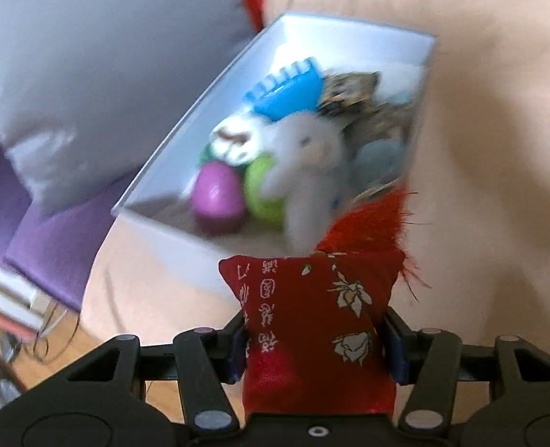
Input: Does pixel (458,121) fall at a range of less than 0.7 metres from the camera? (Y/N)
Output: Y
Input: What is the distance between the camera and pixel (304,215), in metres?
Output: 0.264 metres
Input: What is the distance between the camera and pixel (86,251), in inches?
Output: 16.0 inches
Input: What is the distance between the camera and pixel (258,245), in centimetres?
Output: 28.0 centimetres
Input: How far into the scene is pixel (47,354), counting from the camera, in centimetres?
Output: 74.6 centimetres
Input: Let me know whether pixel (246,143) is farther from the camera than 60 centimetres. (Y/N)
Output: N
